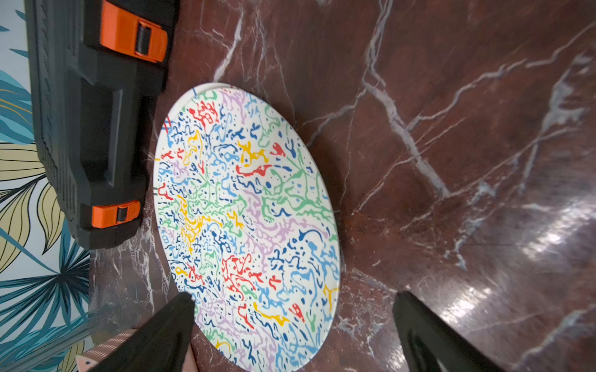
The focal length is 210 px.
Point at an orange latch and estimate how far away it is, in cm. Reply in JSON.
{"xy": [131, 35], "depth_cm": 20.7}
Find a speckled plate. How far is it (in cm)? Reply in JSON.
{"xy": [245, 212], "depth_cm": 19.7}
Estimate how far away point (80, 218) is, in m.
0.282
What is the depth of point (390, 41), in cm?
12.7
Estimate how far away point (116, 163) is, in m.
0.264
